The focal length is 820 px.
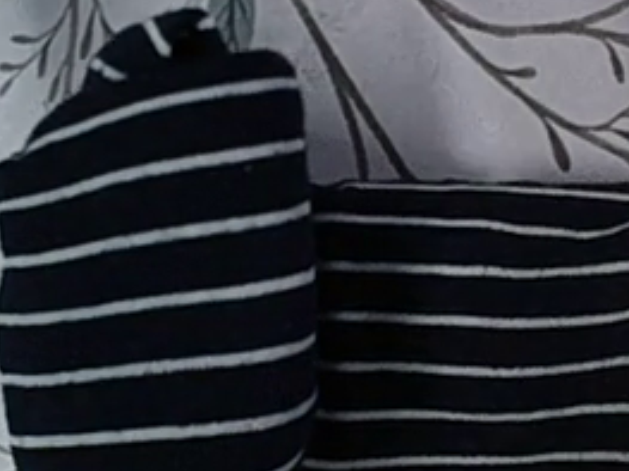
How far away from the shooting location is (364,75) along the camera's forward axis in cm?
11.9

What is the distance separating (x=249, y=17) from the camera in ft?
0.392

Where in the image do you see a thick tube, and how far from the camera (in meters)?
(156, 331), 0.077 meters

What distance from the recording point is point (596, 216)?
0.360 feet

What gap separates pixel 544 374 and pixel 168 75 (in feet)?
0.209

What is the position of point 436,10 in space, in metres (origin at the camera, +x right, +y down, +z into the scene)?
(0.019, -0.033, 0.119)

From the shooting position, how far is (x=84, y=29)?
121 millimetres

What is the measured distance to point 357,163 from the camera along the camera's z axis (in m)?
0.119

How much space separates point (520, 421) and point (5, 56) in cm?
9.5

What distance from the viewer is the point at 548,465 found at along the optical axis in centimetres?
10.4

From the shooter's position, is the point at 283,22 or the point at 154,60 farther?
the point at 283,22

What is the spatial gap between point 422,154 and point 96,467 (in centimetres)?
6.5

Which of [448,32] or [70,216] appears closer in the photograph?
[70,216]

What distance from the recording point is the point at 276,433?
7.9 centimetres

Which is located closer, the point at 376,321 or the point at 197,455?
the point at 197,455

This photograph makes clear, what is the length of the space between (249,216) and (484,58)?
5.7 cm

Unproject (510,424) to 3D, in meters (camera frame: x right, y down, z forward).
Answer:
(0.027, 0.025, 0.106)

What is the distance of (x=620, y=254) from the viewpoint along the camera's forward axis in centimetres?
10.7
